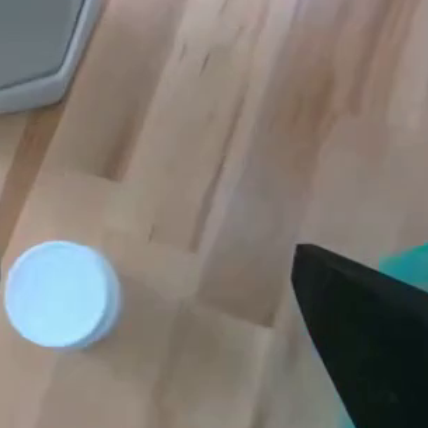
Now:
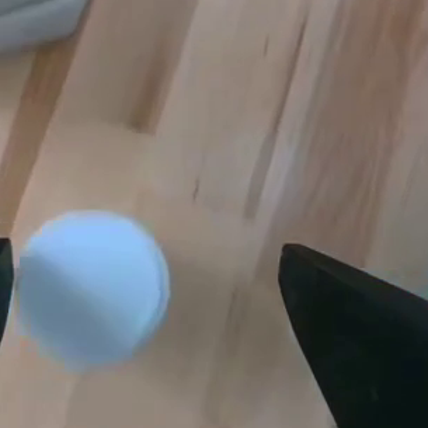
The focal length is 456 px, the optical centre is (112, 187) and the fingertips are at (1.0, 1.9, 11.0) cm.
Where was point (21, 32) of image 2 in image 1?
[19, 101]
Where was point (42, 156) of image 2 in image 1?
[32, 196]
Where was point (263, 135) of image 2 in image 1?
[205, 187]
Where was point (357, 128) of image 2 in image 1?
[279, 185]
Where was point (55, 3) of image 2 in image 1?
[46, 80]
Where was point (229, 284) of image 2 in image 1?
[175, 304]
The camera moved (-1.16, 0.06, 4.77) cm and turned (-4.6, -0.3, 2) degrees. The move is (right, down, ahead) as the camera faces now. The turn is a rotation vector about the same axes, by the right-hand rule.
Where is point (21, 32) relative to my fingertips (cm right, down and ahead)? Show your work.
Same point in image 1: (19, 101)
Lens distortion: small
Without the rotation = (19, 101) rotated by (4.6, 0.3, -2) degrees = (16, 66)
Shift in y = 66 − 32 = 34 px
Pixels from centre = 66 − 187 = -121 px
Depth = (focal length × move down − pixels from centre × move ahead) ÷ shift = (456 × 0.06 − (-121) × 4.77) ÷ 34 = (27.36 − (-577.17)) ÷ 34 = 604.53 ÷ 34 = 17.8 cm
Right of the camera = (x − centre x) × depth ÷ focal length = (21 − 112) × 17.8 ÷ 456 = -3.6 cm
Down from the camera = (y − centre y) × depth ÷ focal length = (32 − 187) × 17.8 ÷ 456 = -6.1 cm
From the fingertips = (right, down, depth) − fingertips = (-3.6, -6.1, 17.8) − (1.0, 1.9, 11.0) = (-4.6, -8.0, 6.8) cm
Would the fingertips close on that exact spot? no
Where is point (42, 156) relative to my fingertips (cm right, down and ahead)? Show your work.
Same point in image 1: (32, 196)
Lens distortion: small
Without the rotation = (32, 196) rotated by (4.6, 0.3, -2) degrees = (34, 162)
Shift in x = 34 − 42 = -8 px, too small to triangulate
Depth by eye ≈ 18.5 cm
Right of the camera = (x − centre x) × depth ÷ focal length = (42 − 112) × 18.5 ÷ 456 = -2.8 cm
Down from the camera = (y − centre y) × depth ÷ focal length = (156 − 187) × 18.5 ÷ 456 = -1.3 cm
From the fingertips = (right, down, depth) − fingertips = (-2.8, -1.3, 18.5) − (1.0, 1.9, 11.0) = (-3.8, -3.2, 7.5) cm
Would the fingertips close on that exact spot? no
